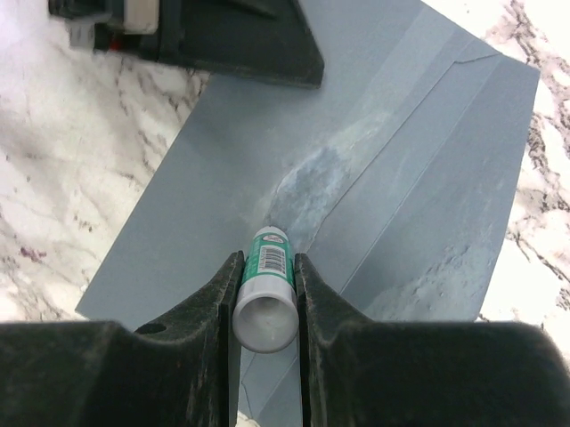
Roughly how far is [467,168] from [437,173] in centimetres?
1.4

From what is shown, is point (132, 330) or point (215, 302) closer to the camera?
point (215, 302)

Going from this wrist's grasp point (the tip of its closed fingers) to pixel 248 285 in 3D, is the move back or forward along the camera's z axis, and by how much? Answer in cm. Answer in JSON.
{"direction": "back", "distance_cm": 3.9}

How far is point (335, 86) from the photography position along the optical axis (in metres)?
0.17

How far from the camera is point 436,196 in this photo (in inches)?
6.63

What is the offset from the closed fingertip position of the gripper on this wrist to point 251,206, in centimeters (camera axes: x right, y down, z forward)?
(-1.2, -2.4, 2.3)

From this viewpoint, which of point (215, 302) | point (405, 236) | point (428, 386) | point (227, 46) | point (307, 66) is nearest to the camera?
point (428, 386)

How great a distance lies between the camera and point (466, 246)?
0.559 ft

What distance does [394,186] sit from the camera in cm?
16.8

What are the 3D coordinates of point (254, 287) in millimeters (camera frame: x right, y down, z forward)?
(-10, 22, 107)

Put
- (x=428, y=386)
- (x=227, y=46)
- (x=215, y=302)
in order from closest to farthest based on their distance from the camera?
1. (x=428, y=386)
2. (x=215, y=302)
3. (x=227, y=46)

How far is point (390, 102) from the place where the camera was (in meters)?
0.16

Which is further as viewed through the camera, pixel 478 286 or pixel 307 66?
pixel 478 286

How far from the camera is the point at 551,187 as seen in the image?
0.17 metres

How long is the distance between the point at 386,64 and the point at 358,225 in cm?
7.7

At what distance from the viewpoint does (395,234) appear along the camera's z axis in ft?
0.56

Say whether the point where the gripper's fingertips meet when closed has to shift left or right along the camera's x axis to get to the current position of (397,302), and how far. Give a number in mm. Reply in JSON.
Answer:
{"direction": "right", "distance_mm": 60}

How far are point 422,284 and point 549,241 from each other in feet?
0.21

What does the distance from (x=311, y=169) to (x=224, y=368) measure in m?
0.10

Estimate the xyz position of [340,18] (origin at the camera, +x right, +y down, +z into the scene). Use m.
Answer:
(0.025, -0.093, 0.162)

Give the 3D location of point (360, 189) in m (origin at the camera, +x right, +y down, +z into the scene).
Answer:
(0.035, -0.013, 0.169)

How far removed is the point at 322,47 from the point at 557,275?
160 mm

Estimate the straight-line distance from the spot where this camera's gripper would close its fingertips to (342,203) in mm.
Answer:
46

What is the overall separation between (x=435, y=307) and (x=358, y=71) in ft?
0.40

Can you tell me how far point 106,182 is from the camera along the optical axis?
0.580 ft

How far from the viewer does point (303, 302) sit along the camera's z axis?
101 millimetres
